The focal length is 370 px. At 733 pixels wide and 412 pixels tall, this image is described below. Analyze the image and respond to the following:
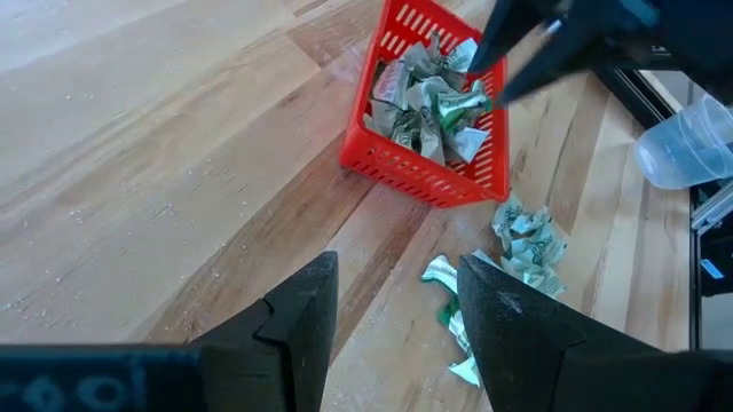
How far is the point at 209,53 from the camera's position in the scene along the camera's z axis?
237 mm

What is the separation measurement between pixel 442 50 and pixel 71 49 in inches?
9.75

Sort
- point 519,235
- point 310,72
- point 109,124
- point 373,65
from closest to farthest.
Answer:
1. point 109,124
2. point 373,65
3. point 310,72
4. point 519,235

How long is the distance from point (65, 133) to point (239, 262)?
0.349ft

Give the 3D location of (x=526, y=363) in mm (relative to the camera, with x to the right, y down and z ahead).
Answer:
(30, 29, 70)

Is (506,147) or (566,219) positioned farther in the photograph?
(566,219)

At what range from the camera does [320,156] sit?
24.9 cm

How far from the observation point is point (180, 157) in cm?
20.5

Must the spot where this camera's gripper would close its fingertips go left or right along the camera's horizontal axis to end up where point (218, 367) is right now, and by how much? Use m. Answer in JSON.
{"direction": "left", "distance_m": 0.026}

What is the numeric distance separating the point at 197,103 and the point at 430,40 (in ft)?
0.608

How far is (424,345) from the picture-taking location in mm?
234

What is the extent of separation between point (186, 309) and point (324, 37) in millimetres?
222

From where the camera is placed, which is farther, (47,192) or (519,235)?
(519,235)

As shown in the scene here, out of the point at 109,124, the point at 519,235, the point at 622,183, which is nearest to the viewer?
the point at 109,124

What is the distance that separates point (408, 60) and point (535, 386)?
0.255 m

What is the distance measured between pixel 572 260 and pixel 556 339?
315 millimetres

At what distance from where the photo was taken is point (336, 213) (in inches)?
9.42

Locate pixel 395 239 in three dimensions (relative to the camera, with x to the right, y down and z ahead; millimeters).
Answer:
(18, 20, 253)

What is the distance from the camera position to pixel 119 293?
0.556 ft

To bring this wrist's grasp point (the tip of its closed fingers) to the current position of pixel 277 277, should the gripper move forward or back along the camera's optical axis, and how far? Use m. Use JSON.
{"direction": "forward", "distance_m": 0.097}

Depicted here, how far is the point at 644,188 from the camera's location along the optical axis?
0.464 meters

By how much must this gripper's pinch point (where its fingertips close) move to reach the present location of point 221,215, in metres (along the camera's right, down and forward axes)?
(-0.091, -0.016, 0.094)

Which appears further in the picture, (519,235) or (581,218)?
(581,218)

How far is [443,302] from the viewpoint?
253 mm

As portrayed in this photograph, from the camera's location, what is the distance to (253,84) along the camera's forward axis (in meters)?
0.244

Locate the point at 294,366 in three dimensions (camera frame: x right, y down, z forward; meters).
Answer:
(-0.013, 0.028, 0.065)

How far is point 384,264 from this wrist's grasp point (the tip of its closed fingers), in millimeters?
133
